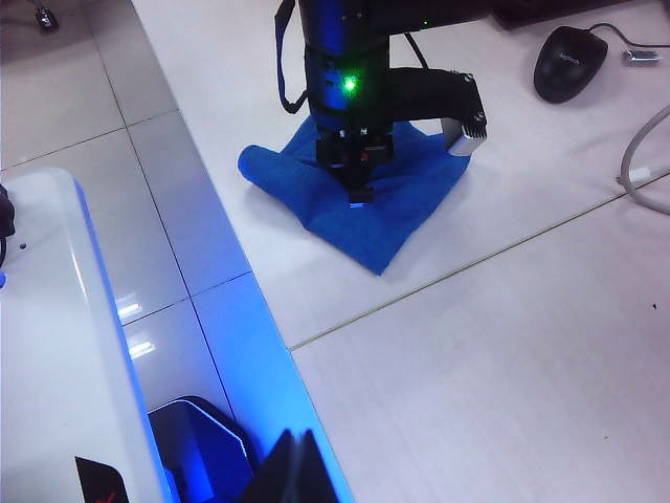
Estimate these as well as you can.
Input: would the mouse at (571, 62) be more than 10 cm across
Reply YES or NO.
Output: NO
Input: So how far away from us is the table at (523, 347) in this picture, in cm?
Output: 38.3
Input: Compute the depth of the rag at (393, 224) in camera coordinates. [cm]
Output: 42.1
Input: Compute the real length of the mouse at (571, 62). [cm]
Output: 9.3
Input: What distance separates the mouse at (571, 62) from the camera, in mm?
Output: 483
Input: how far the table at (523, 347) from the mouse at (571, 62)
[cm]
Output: 29.8
